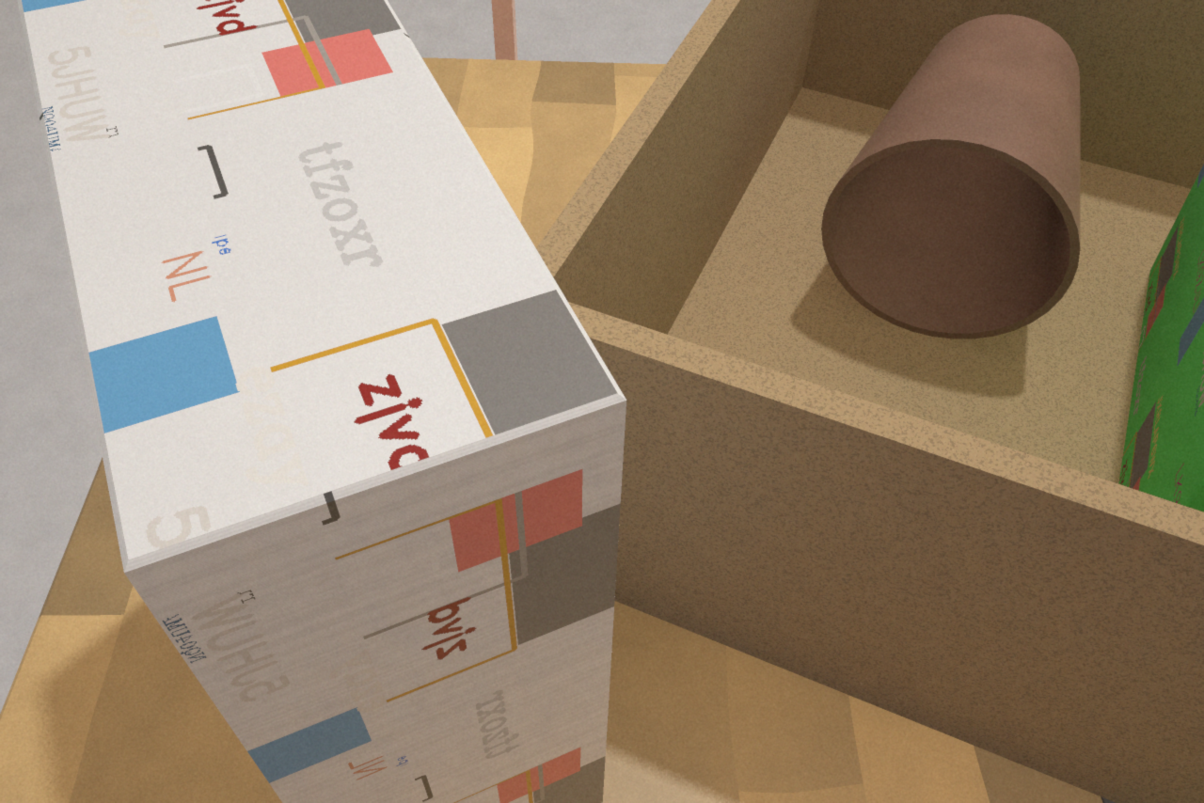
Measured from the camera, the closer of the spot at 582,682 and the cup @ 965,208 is the spot at 582,682.
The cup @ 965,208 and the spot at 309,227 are 35.3 cm apart.
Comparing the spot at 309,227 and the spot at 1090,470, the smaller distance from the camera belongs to the spot at 309,227.
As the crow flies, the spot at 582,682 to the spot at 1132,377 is 29.8 cm.
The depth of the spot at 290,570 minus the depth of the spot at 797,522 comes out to -13.9 cm.
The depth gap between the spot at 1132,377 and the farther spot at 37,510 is 93.7 cm.
